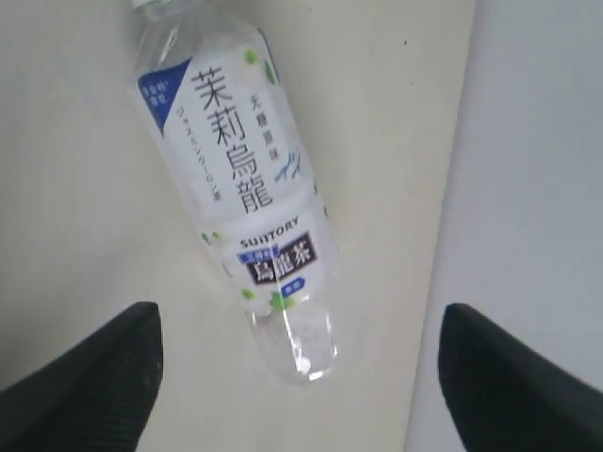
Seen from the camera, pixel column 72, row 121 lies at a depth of 8.2 inches.
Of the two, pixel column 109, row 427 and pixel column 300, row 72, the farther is pixel column 300, row 72.
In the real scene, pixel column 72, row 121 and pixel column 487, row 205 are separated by 11.1 inches, point to point.
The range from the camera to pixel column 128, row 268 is 9.2 inches.
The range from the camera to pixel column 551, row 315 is 12.2 inches.
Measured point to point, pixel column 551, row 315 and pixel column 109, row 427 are 11.8 inches apart.
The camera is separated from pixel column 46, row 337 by 8.6 inches.
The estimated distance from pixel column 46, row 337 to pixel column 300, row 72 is 7.5 inches.
